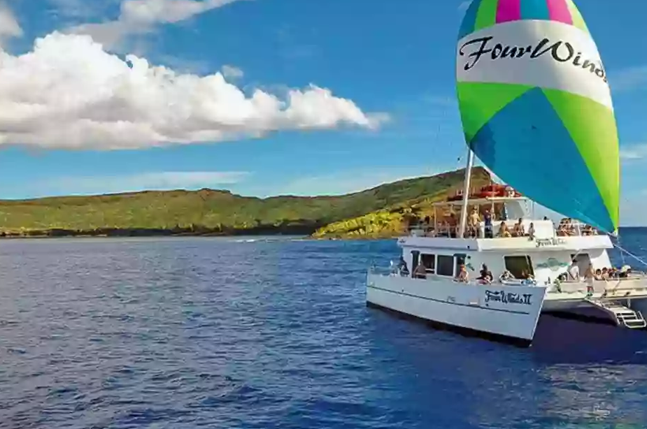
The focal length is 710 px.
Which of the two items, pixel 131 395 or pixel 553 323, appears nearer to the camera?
pixel 131 395

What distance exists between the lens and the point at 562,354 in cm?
2879

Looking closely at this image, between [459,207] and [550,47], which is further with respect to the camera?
[459,207]

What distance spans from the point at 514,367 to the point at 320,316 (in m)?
17.8

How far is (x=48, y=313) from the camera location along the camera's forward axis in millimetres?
45254

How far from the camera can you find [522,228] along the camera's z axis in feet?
110

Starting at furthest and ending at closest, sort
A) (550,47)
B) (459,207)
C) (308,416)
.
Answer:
1. (459,207)
2. (550,47)
3. (308,416)

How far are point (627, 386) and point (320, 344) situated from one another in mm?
13203

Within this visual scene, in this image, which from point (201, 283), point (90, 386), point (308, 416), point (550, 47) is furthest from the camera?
point (201, 283)

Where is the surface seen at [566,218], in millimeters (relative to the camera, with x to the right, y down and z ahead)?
(11676, 187, 35204)

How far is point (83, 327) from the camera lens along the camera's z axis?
1521 inches

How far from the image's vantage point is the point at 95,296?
56189 millimetres

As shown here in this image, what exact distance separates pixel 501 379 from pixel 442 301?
8.80 m

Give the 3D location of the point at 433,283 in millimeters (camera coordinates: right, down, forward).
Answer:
(5143, 3254, 33957)

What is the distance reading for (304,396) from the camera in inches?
897

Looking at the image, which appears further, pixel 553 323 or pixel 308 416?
pixel 553 323

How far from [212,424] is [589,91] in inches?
851

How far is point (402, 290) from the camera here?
123 feet

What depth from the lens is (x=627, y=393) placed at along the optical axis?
22.8 m

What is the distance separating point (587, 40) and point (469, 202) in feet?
31.7

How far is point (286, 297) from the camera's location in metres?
53.8

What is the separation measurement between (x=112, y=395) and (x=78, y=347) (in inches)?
404

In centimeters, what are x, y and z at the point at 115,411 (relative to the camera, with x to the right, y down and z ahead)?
(-620, 586, 2075)
